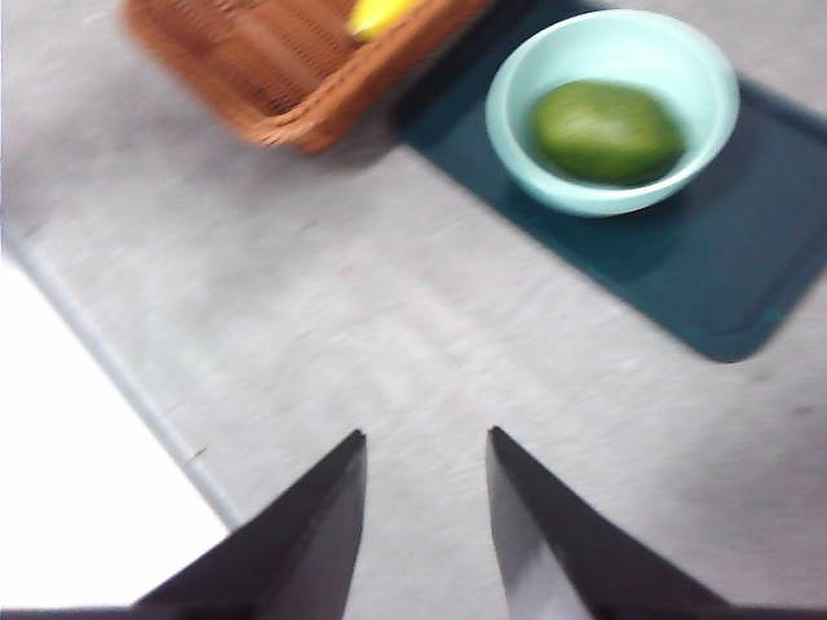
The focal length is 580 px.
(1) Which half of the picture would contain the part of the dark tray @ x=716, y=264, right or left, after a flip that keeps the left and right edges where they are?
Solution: right
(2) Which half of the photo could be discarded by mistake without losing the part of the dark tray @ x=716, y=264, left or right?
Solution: left
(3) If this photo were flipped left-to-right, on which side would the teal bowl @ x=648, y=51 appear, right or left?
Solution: left
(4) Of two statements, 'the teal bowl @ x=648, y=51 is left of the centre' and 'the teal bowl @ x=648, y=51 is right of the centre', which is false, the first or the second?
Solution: the first
